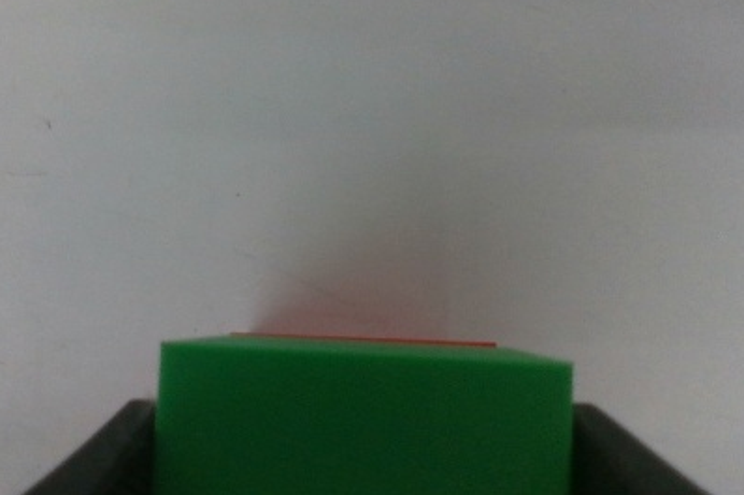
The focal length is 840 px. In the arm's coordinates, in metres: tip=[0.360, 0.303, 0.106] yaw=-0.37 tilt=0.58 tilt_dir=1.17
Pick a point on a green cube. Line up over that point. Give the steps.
Green cube: pixel (363, 460)
Going straight down, the gripper lands at: (350, 469)
Offset right in the picture ≈ 0.000 m
Offset up in the picture ≈ 0.002 m
Picture right, in the arm's axes = (cos(yaw), sin(yaw)) = (cos(-0.37), sin(-0.37)) = (0.932, -0.362)
Picture up, in the arm's axes = (-sin(yaw), cos(yaw)) = (0.362, 0.932)
Move = offset right × picture right + offset up × picture up = 0.000 × (0.932, -0.362) + 0.002 × (0.362, 0.932) = (0.001, 0.002) m
Goal = tip + move = (0.360, 0.303) + (0.001, 0.002) = (0.361, 0.305) m
Length of the move = √(0.001² + 0.002²) = 0.002 m
Lined up to begin with (within 0.02 m)? 0.002 < 0.02, so yes
